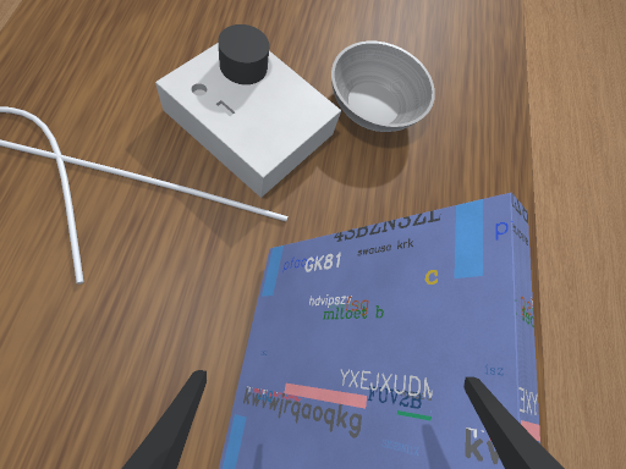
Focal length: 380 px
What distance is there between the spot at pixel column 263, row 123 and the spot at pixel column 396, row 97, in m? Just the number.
0.161
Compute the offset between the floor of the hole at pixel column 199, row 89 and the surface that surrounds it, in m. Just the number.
0.008
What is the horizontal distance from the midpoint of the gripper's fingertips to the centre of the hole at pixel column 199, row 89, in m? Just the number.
0.245
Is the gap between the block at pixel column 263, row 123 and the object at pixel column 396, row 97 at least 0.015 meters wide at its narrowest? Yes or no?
No.
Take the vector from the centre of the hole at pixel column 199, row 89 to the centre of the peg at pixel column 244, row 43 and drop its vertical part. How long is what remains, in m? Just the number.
0.048
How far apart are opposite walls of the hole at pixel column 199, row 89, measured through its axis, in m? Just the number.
0.013
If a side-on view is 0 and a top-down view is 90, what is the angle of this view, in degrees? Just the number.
66
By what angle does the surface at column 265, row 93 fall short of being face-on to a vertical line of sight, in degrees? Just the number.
0
